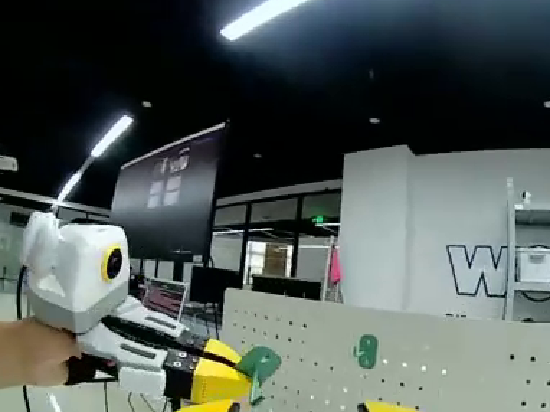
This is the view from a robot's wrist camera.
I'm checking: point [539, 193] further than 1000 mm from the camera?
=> yes
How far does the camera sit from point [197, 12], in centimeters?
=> 169.2 cm
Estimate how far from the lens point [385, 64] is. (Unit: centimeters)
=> 198.6 cm
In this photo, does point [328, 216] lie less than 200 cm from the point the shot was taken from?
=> no
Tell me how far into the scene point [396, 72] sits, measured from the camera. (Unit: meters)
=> 2.035 m
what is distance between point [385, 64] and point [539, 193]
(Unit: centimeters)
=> 178.8 cm
